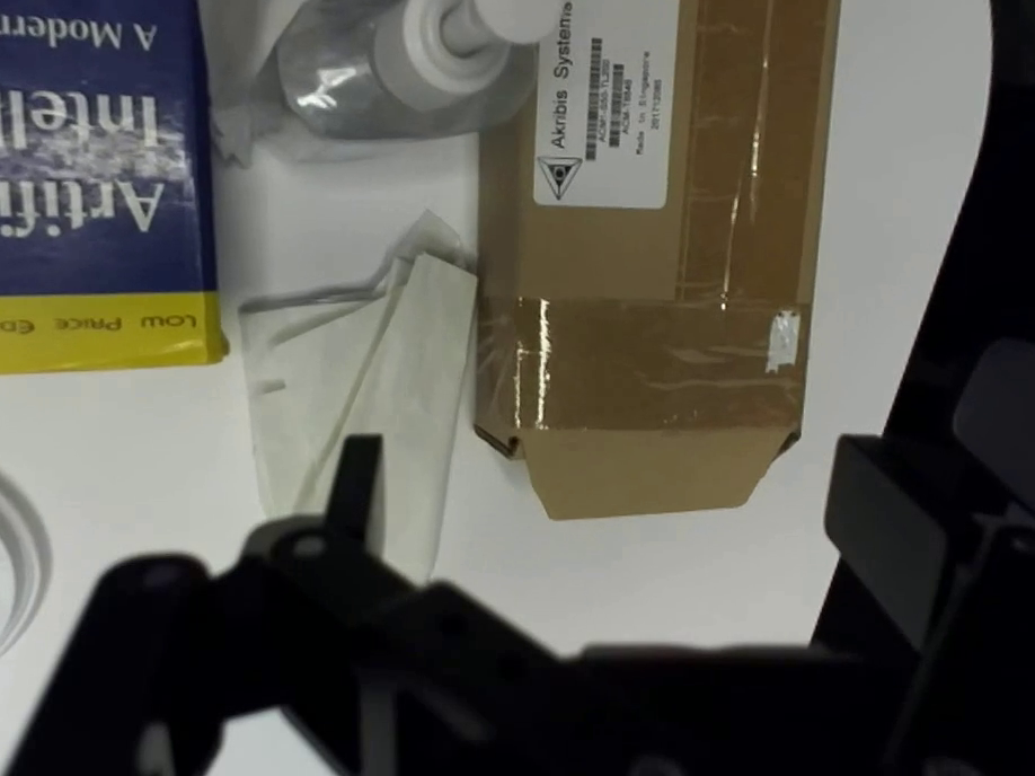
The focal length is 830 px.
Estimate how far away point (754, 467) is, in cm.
33.7
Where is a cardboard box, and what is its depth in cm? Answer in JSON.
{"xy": [654, 174], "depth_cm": 30.3}
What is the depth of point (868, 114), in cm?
40.5
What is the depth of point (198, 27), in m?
0.258
